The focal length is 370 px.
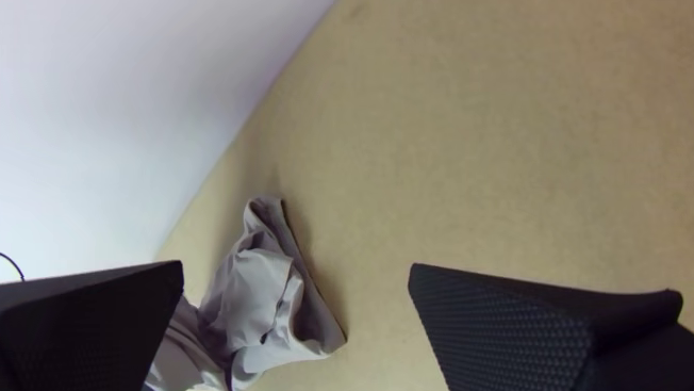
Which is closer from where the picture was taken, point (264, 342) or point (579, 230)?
point (579, 230)

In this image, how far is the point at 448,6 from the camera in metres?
0.304

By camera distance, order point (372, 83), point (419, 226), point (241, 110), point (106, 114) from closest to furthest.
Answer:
1. point (419, 226)
2. point (372, 83)
3. point (106, 114)
4. point (241, 110)

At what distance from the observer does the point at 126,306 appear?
6.9cm

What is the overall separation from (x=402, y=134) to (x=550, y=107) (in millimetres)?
145

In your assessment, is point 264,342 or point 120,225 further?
point 120,225

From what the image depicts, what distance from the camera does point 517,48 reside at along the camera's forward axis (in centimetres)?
26.0

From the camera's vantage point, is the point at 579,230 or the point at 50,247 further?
the point at 50,247

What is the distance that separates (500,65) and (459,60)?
0.041 m

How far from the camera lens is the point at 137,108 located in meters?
0.444

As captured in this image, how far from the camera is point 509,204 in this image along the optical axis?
27.1cm

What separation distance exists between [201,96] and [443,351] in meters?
0.491

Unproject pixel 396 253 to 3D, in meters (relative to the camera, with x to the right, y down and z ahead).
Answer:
(0.048, 0.055, 0.345)

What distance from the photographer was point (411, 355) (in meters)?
0.326

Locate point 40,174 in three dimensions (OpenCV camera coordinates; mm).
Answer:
(-495, -30, 443)

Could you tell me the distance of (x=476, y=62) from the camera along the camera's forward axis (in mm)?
289

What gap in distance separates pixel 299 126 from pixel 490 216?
0.870 feet

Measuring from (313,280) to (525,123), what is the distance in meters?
0.289

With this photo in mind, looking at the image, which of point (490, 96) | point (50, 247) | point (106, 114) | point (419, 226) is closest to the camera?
point (490, 96)

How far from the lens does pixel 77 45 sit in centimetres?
31.7

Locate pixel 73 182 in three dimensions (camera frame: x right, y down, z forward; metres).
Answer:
(-0.461, -0.017, 0.497)

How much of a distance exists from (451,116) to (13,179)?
64.7cm

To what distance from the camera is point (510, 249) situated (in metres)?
0.269
